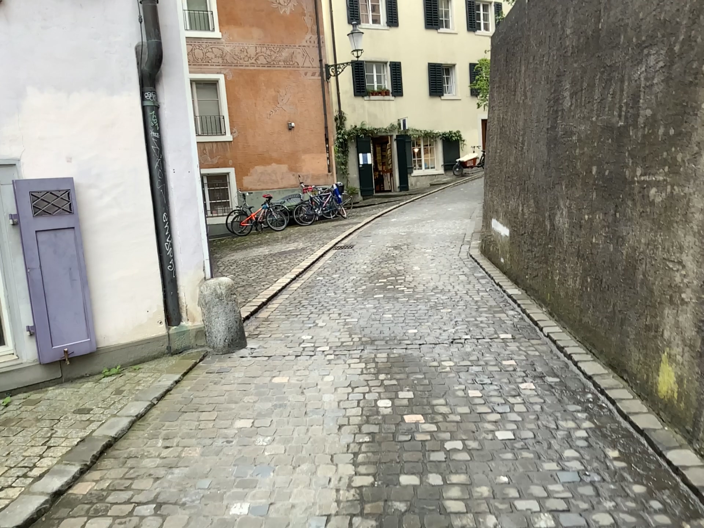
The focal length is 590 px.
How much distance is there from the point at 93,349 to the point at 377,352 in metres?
1.95

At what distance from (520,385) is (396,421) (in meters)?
0.86

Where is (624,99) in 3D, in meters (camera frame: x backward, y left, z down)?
(-3.48, -1.65, -0.98)

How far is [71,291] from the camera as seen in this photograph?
3.76 meters

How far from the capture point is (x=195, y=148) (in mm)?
4395

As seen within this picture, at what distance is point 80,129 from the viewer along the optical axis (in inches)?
151

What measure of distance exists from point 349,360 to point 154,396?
1.33 meters

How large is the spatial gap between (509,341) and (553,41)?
2517 mm

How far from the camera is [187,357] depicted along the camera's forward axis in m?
4.19

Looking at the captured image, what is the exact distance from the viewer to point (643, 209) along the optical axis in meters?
3.18

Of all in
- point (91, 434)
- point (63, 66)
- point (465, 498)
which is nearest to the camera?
point (465, 498)

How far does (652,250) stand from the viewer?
121 inches

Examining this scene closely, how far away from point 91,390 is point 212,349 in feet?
2.99

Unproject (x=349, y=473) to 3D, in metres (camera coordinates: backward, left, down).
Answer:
(-2.69, -0.01, 0.96)

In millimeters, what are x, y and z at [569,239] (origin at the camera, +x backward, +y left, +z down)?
(-4359, -1661, -186)

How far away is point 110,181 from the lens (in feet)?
13.1

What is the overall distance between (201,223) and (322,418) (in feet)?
6.31

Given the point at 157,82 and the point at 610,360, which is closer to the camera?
the point at 610,360

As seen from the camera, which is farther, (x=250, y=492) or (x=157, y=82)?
(x=157, y=82)

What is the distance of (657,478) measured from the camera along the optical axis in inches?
98.9

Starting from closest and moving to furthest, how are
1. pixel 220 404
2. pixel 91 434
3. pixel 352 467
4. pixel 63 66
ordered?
pixel 352 467 < pixel 91 434 < pixel 220 404 < pixel 63 66

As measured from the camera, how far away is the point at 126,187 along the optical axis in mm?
4066
